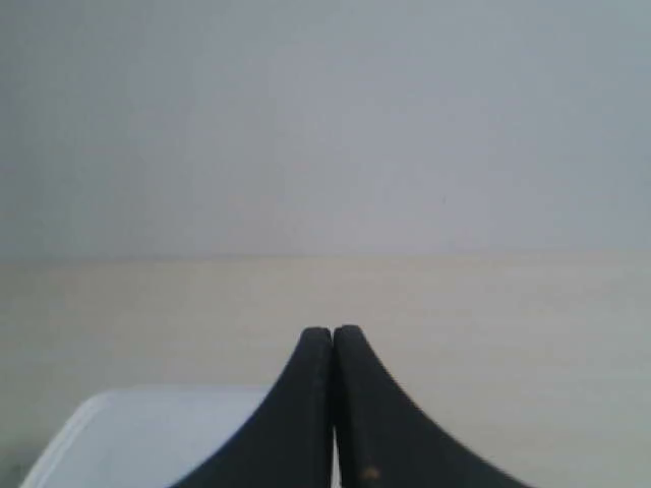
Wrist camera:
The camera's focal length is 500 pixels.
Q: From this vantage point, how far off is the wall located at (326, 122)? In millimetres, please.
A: 674 millimetres
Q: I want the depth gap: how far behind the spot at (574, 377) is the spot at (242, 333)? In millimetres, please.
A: 93 millimetres
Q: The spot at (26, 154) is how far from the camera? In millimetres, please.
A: 723 millimetres
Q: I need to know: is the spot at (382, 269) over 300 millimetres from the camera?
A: yes
